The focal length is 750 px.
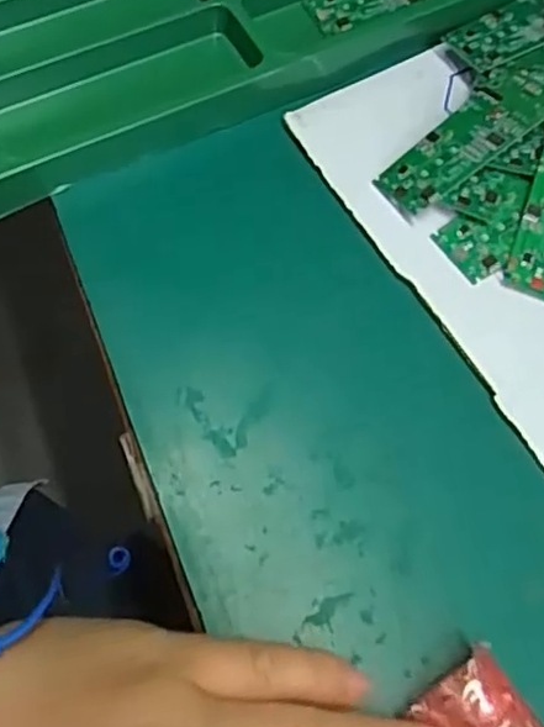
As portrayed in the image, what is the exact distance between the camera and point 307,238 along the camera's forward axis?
0.284 m

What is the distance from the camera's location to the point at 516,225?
0.279 meters

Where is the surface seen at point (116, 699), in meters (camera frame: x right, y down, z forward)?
(-0.037, 0.078, 0.185)

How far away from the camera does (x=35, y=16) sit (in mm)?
303

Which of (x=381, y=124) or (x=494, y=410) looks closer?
(x=494, y=410)

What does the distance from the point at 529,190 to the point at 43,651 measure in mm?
224

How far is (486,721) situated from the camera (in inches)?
8.31

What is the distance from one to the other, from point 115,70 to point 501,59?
160 mm

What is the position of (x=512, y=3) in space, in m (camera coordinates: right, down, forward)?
(0.105, -0.157, 0.315)

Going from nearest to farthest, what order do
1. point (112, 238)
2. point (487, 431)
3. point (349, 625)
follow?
1. point (349, 625)
2. point (487, 431)
3. point (112, 238)

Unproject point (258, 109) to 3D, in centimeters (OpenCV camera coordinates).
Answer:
(-0.5, -10.5, 29.8)

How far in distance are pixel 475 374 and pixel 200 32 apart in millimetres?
180

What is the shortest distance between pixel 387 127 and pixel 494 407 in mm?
118

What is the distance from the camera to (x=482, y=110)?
0.287m

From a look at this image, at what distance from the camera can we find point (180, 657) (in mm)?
198

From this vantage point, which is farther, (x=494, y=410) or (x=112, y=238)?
(x=112, y=238)

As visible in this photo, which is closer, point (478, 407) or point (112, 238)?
point (478, 407)

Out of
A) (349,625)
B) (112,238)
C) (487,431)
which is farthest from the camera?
(112,238)

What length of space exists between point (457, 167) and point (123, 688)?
0.207 m

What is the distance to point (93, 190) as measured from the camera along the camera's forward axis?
28.3 cm

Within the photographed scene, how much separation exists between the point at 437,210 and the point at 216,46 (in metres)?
0.121

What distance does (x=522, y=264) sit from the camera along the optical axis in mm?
274

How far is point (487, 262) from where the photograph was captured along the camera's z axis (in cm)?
27.5
